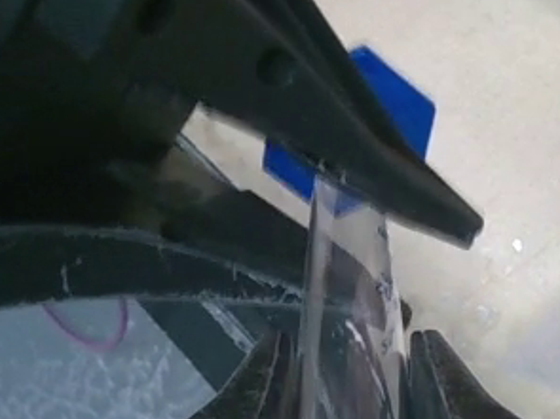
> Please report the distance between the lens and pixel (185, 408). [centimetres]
Depth: 59.1 cm.
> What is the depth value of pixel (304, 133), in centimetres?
That's 17.1 cm.
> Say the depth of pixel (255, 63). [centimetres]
15.7 cm or so.
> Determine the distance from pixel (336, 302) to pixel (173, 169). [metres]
approx 0.064 m
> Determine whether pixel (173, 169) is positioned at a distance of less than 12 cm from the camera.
No
